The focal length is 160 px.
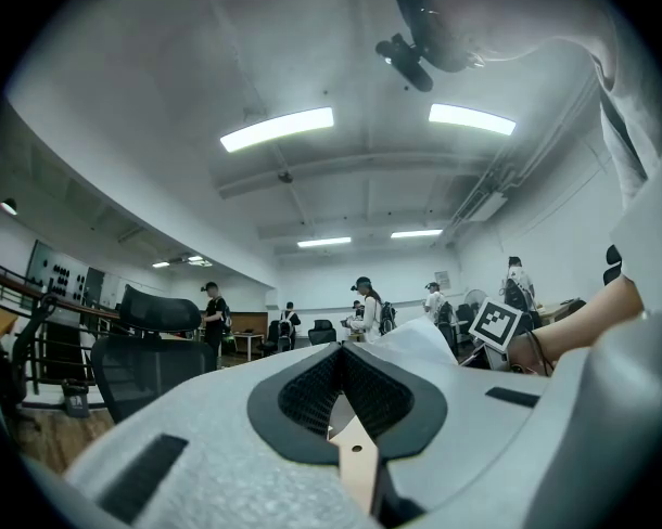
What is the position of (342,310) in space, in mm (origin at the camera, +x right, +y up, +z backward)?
(318, -1302, -4513)

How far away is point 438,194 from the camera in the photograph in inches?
119.97

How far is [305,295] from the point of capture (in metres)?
4.740

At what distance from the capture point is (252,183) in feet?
8.945

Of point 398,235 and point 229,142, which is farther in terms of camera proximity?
point 398,235

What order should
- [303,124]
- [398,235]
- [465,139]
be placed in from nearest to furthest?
[303,124], [465,139], [398,235]

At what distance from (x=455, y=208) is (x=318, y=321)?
4.140 metres

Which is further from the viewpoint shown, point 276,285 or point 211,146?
point 276,285

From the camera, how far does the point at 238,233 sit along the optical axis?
10.875ft

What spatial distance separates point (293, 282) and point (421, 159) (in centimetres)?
441.4

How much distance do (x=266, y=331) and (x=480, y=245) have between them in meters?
6.404

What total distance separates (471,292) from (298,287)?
15.877 ft

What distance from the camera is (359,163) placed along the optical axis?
2469mm

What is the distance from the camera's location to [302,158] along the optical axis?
242.8 cm

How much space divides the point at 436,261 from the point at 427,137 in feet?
11.819

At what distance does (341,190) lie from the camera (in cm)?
306.9

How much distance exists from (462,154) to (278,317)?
5.782 metres

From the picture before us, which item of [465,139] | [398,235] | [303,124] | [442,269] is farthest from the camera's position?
[442,269]

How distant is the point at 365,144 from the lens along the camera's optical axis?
2210 millimetres

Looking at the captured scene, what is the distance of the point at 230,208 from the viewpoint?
10.036 feet

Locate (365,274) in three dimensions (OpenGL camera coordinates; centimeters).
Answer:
(98.6, -30.0, -466.0)

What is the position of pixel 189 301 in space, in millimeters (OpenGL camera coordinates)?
(-622, -167, -587)

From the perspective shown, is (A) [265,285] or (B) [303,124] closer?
(B) [303,124]
